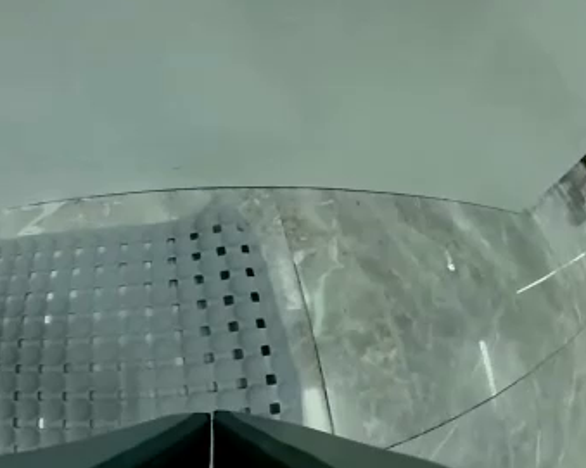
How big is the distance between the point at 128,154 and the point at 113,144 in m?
0.022

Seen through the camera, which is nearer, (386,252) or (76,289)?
(76,289)

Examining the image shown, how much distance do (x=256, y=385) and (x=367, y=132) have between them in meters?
0.329

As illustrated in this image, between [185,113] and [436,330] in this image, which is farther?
[436,330]

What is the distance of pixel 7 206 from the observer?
22.0cm

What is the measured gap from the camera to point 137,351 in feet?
0.641

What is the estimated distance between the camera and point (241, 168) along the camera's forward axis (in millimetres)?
336

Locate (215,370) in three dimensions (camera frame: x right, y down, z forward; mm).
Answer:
(-67, 126, 210)

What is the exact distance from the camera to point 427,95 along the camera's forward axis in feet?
1.093

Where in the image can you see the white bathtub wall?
(182,21)

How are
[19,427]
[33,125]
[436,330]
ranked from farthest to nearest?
[436,330], [33,125], [19,427]

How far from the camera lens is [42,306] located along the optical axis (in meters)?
0.180

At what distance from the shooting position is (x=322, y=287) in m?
0.307

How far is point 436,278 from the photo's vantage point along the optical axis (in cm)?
38.2

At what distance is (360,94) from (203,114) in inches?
7.11

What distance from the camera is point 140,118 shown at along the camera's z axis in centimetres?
24.0

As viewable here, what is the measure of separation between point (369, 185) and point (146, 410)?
425mm

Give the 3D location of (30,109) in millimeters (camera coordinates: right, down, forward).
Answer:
(-249, -145, 172)
